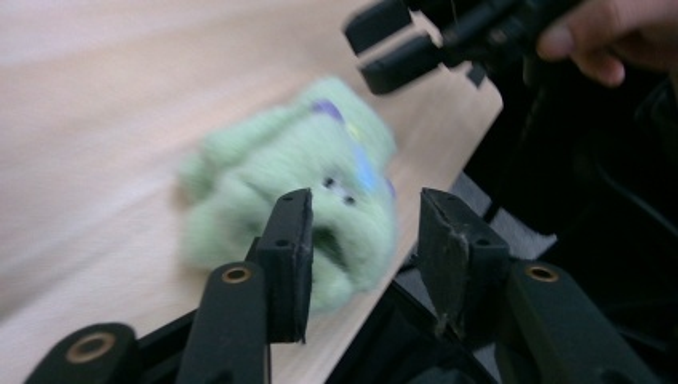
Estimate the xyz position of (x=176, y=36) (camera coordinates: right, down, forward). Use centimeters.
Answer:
(-9.5, -9.1, 20.1)

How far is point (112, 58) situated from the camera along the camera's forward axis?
0.567 feet

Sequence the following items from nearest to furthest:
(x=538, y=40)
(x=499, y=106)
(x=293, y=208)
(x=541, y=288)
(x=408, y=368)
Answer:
(x=541, y=288) → (x=293, y=208) → (x=538, y=40) → (x=408, y=368) → (x=499, y=106)

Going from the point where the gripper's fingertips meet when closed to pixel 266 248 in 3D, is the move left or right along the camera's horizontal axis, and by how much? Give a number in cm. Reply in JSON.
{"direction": "left", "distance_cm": 2.4}

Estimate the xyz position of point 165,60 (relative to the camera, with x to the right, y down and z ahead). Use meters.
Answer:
(-0.095, -0.072, 0.188)

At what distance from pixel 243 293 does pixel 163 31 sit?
0.636 ft

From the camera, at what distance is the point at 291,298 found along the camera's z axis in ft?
0.24

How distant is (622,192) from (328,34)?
0.26 metres

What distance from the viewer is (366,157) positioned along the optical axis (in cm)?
15.1

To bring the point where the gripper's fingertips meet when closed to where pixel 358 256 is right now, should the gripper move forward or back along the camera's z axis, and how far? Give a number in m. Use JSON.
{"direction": "forward", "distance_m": 0.019}

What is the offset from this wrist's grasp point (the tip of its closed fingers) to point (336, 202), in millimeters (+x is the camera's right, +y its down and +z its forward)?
(-11, -4, 15)

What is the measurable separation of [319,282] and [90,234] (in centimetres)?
8.9

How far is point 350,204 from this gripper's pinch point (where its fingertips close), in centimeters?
2.3

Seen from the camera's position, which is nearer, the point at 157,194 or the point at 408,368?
the point at 157,194

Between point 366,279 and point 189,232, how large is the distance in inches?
2.77

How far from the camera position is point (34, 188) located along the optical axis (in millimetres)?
129

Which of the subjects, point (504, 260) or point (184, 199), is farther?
point (184, 199)

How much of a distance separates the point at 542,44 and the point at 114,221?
20.4 cm

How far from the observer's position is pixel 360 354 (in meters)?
0.26

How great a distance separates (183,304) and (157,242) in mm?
28

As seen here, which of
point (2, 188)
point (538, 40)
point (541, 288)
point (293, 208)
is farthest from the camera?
point (538, 40)

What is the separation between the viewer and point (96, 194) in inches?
5.45

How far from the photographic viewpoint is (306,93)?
172mm

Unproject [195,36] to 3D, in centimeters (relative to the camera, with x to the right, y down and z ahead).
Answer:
(-8.7, -9.4, 20.9)

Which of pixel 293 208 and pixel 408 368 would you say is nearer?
pixel 293 208

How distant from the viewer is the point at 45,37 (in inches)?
6.32

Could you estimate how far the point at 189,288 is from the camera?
0.453 feet
